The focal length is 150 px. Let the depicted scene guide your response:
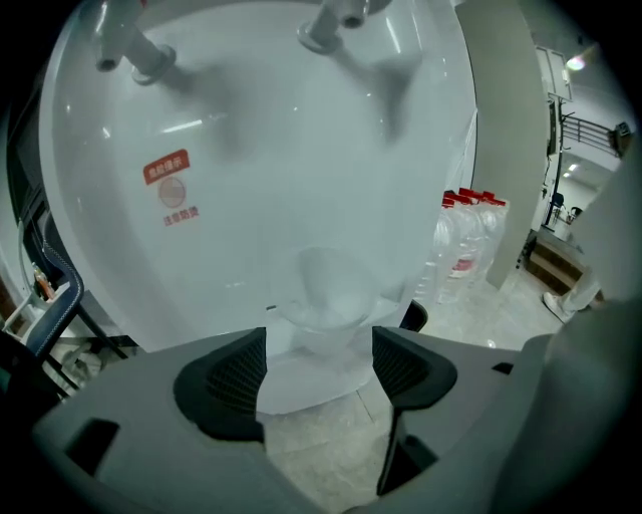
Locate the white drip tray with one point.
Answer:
(300,388)

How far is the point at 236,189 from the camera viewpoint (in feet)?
0.270

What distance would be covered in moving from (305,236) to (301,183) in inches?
1.49

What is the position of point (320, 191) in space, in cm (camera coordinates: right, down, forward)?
(0.0, -4.5, 10.1)

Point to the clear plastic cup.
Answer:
(326, 296)

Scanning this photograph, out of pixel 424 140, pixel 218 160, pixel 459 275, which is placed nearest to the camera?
pixel 218 160

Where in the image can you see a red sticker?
[167, 187]

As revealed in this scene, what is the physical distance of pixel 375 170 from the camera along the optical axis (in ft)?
0.346

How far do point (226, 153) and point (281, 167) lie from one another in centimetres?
3.5

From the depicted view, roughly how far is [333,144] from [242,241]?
9.2 cm

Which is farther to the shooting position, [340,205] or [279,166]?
[340,205]

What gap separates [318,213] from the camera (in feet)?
0.352

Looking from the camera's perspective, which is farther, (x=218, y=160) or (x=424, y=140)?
(x=424, y=140)

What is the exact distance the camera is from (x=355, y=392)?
0.339 metres

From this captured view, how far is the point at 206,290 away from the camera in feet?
0.336

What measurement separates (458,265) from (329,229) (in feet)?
2.204

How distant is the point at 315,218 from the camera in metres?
0.108

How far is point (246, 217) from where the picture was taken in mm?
92

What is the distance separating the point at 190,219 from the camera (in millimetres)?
79

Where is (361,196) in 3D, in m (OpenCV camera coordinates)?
(0.032, -0.046, 0.111)
